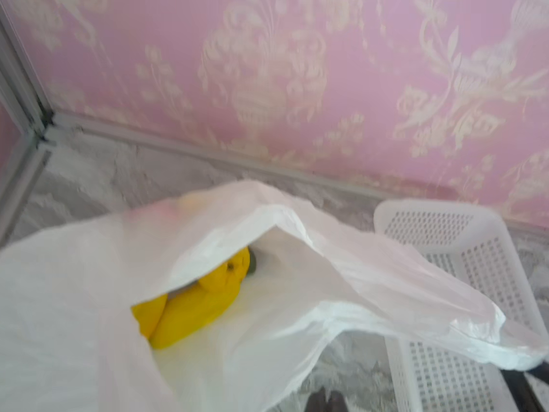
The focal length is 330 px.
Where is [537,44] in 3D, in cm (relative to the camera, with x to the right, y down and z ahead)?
(32.8, -18.9, 36.9)

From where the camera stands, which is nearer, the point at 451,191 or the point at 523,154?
the point at 523,154

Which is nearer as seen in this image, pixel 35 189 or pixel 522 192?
pixel 35 189

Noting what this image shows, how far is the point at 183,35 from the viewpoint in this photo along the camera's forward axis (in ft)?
1.463

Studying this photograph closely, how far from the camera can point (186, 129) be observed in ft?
1.931

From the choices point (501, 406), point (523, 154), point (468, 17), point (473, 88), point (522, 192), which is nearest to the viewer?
point (468, 17)

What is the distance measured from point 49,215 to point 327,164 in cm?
42.3

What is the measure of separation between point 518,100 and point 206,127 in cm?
48.8

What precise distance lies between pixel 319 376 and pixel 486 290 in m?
0.331

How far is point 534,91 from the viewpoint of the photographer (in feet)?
1.372

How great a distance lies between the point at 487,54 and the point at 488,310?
1.151 feet

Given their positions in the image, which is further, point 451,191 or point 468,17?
point 451,191

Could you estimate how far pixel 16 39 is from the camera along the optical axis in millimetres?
487

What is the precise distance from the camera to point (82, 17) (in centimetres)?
45.1

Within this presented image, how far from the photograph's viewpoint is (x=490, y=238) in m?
0.530

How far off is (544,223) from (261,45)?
741 millimetres

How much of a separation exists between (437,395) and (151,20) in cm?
62.7

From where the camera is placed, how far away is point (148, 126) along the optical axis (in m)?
0.591

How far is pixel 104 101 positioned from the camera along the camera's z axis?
56.3 cm

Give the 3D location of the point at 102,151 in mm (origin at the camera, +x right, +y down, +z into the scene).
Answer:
(-255, -76, 553)

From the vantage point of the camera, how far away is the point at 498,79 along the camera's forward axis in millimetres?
414

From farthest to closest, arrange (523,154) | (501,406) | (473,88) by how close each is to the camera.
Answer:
(523,154)
(501,406)
(473,88)

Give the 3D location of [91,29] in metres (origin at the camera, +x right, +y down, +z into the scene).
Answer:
(-0.222, -0.204, 0.462)
